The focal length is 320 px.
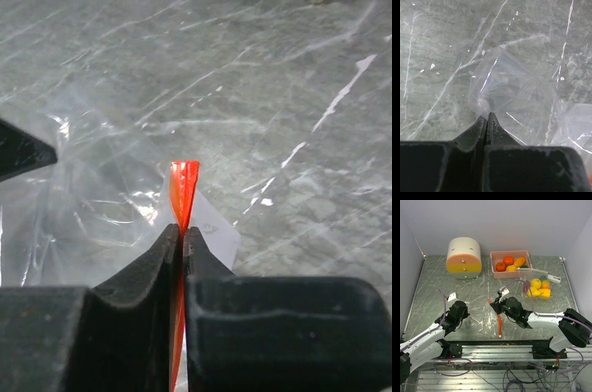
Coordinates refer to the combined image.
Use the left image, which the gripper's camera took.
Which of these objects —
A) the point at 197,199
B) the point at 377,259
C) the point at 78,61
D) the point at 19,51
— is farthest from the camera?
the point at 19,51

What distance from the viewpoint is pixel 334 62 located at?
0.986 ft

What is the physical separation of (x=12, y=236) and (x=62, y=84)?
181mm

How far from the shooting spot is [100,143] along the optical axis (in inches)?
12.75

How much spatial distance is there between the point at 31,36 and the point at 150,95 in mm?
214

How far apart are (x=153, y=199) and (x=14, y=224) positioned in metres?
0.143

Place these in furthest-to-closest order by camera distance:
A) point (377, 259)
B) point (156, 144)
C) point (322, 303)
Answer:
point (156, 144)
point (377, 259)
point (322, 303)

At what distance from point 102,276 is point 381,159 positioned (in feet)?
0.814

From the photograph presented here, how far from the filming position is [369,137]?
265mm

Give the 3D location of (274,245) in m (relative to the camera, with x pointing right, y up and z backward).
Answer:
(0.061, -0.038, -0.249)

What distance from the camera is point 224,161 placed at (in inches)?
11.23

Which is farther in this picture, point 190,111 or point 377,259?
point 190,111

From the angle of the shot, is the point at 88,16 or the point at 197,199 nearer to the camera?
the point at 197,199

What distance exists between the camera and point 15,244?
300mm

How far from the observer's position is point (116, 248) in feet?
0.907

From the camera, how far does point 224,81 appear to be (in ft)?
1.049

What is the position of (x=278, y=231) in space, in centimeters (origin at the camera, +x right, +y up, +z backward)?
(6.5, -2.8, -25.2)

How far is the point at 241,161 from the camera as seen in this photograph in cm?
28.2

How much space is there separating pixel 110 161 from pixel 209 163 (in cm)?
9.8

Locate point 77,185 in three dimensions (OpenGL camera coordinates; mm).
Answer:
(-115, 10, -310)

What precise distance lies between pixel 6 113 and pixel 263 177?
30.6cm

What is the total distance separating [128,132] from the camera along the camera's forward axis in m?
0.322

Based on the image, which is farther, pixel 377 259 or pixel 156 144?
pixel 156 144
